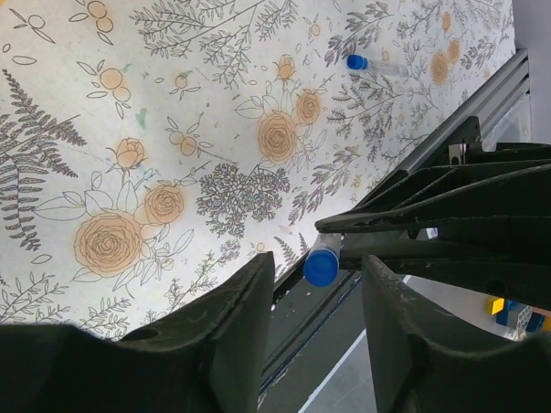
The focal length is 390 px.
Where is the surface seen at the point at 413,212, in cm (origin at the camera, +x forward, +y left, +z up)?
(16.8, -6.1, -0.3)

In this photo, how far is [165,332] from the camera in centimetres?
7.6

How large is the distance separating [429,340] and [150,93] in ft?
0.777

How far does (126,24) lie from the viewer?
24.1 cm

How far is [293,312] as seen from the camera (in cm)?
36.2

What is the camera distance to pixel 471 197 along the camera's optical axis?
0.515ft

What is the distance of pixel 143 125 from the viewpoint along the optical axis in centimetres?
25.6

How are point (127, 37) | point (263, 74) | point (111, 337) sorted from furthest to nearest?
point (263, 74) > point (111, 337) > point (127, 37)

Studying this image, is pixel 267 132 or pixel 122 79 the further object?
pixel 267 132

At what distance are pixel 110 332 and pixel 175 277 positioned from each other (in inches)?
2.06

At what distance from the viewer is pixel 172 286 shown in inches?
11.21

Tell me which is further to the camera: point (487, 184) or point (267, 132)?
point (267, 132)

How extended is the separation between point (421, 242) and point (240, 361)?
0.411ft

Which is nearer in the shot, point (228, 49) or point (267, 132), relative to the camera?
point (228, 49)

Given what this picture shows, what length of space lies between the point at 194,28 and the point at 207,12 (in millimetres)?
16

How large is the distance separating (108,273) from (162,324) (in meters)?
0.192

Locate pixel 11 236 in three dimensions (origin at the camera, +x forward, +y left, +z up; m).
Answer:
(0.223, 0.139, -0.016)

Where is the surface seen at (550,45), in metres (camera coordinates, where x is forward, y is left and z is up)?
(0.578, -0.438, 0.258)

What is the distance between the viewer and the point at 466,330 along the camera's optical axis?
0.072 m

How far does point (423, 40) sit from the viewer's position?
427 millimetres

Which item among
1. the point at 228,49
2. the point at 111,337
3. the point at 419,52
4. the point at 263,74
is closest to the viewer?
the point at 111,337

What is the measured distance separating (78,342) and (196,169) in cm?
25.1

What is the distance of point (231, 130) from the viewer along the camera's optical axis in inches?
11.60
